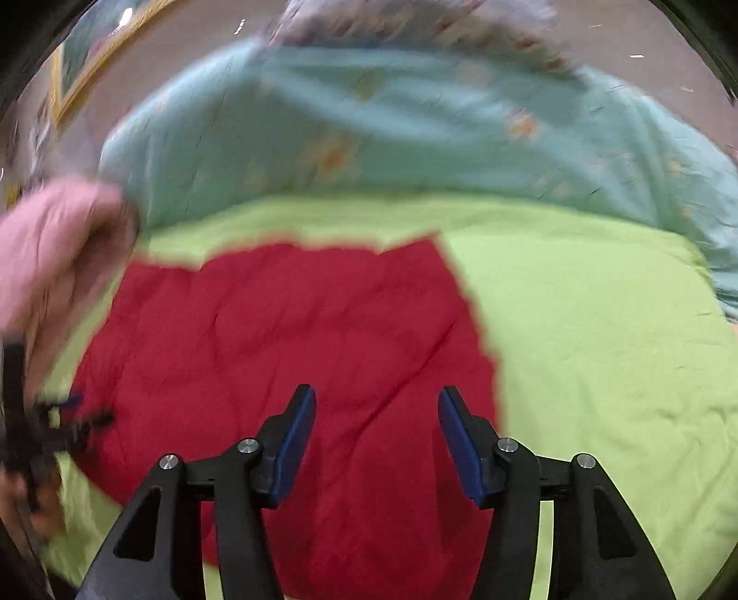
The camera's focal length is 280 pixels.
Prompt: In this image, is the spot at (274, 222) over 100 cm away from the camera?
Response: no

Prompt: Camera distance of the spot at (429, 241)?
Response: 28.6 cm

Prompt: camera to the spot at (292, 309) distance pls
Response: 21.0 cm

